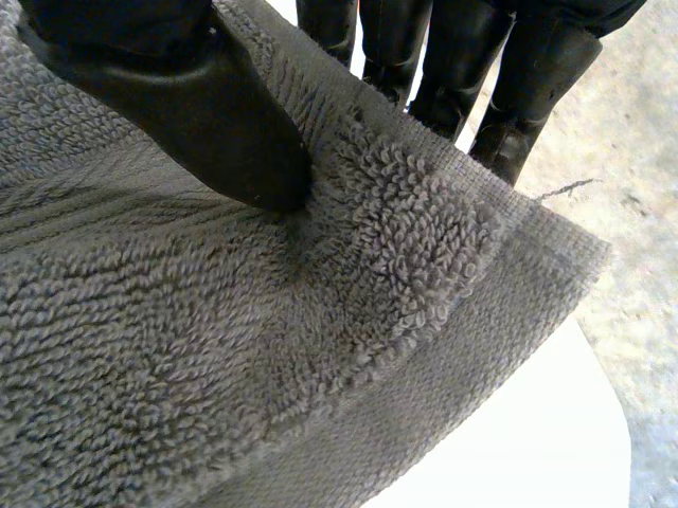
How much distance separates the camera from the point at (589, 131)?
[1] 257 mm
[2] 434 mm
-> 2
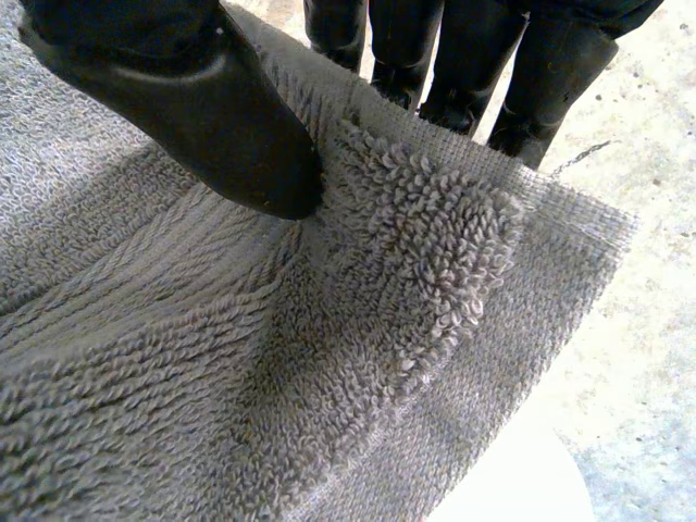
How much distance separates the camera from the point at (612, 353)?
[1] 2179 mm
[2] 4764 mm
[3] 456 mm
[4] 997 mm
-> 3
